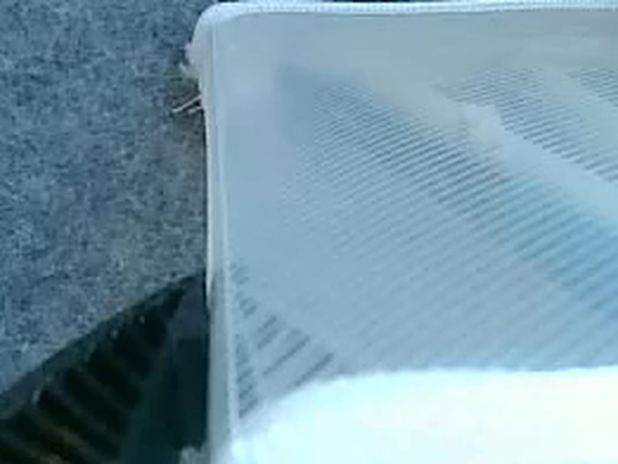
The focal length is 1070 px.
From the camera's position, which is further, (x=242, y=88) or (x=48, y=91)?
(x=48, y=91)

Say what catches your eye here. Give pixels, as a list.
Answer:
- white mesh pouch (548, 218)

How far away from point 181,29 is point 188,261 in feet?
0.203

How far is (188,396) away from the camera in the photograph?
0.425ft

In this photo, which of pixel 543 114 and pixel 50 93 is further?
pixel 50 93

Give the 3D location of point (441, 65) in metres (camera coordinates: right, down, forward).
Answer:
(0.032, -0.040, 0.255)

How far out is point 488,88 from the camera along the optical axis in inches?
9.75

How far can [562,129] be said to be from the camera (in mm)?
237

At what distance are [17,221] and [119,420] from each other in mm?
179

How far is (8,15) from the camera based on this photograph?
0.284 meters

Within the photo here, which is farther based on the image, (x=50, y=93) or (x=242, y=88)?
(x=50, y=93)

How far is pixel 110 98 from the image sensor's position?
0.922 feet

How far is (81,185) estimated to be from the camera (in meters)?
0.280

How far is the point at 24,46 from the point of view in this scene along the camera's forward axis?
28.3 cm

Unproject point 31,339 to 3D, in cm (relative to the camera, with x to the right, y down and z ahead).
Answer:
(-7.2, 2.8, 27.8)

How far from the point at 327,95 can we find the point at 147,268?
0.231 feet

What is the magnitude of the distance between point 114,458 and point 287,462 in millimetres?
19

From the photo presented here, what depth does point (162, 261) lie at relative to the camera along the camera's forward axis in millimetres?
278
